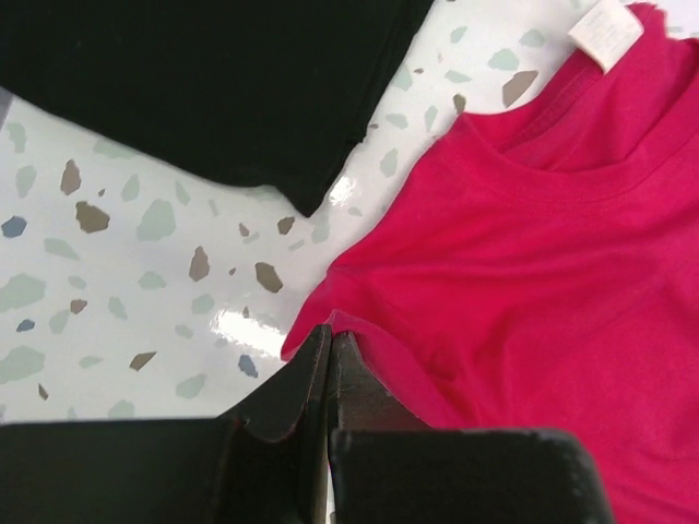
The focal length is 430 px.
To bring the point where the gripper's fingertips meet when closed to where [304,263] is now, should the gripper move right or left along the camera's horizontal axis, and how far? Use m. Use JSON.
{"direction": "left", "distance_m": 0.023}

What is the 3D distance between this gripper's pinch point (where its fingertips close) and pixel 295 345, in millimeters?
113

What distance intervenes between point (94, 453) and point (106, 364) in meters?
0.269

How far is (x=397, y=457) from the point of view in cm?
3.2

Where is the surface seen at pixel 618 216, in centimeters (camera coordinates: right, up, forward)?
(15.6, 2.9, 25.1)

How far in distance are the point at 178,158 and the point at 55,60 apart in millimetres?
82

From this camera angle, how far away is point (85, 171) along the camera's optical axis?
256 millimetres

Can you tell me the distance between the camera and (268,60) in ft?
0.757

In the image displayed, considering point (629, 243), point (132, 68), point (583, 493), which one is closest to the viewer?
point (583, 493)

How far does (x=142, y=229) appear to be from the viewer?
0.257m

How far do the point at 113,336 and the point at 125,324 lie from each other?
0.035 feet

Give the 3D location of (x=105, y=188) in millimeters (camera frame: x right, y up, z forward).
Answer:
(-153, 47, 256)

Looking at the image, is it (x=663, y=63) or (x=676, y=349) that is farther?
(x=676, y=349)

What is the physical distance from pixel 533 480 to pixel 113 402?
0.953 feet

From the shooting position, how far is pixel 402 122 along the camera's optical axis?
25.3cm

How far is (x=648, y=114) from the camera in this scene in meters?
0.239

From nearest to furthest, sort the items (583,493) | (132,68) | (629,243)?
1. (583,493)
2. (132,68)
3. (629,243)

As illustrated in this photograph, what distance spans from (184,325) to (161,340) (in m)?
0.017

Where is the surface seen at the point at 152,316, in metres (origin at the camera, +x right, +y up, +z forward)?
(-0.125, -0.031, 0.259)

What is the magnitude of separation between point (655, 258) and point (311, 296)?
0.205 m

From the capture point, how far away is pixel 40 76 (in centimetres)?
23.0

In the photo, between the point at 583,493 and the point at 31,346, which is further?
the point at 31,346

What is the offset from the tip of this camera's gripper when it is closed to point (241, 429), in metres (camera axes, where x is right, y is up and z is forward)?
(-0.003, 0.009, -0.108)

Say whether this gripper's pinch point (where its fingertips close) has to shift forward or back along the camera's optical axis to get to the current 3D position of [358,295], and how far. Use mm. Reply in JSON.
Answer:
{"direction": "forward", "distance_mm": 105}

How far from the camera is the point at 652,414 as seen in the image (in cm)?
25.9

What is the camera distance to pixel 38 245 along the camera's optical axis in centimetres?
25.8
